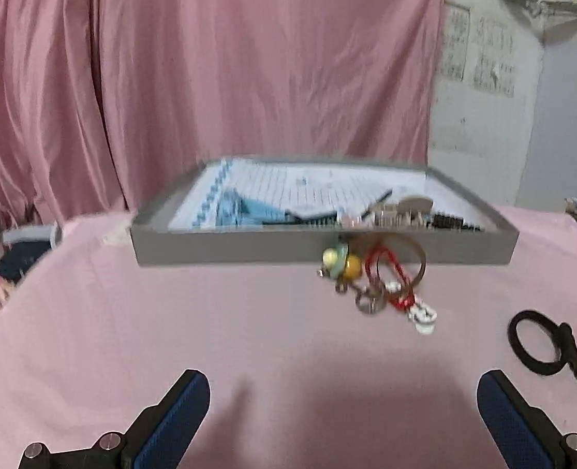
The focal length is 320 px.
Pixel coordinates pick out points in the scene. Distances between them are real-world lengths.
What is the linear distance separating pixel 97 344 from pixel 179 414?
0.123m

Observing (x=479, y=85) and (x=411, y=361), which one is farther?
(x=479, y=85)

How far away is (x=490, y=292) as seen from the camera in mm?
209

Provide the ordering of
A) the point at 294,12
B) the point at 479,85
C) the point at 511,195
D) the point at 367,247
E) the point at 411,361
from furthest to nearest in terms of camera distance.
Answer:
the point at 511,195 > the point at 479,85 > the point at 294,12 > the point at 367,247 > the point at 411,361

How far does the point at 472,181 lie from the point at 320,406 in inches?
43.86

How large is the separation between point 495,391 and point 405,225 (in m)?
0.192

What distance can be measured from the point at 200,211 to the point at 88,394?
0.774 ft

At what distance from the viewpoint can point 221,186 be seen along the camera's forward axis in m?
0.391

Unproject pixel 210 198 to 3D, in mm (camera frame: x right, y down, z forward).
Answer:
(-91, -43, 366)

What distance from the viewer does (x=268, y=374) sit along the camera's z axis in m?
0.151

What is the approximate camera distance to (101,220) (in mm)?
340

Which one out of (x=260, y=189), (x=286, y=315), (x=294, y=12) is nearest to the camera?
(x=286, y=315)

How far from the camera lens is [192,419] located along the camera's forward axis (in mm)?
89

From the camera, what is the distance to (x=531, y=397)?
0.386ft

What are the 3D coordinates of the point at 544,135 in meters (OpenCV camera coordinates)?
(0.897, -0.409, 0.843)

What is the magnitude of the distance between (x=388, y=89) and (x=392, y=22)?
0.204m

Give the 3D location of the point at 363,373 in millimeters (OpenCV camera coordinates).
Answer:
(38, 71, 149)

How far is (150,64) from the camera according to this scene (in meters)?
0.711

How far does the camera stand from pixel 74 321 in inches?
7.25

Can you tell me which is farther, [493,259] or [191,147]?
[191,147]

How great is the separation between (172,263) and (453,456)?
0.772ft

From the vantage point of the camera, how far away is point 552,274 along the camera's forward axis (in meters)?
0.233

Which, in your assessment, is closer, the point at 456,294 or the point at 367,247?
the point at 456,294
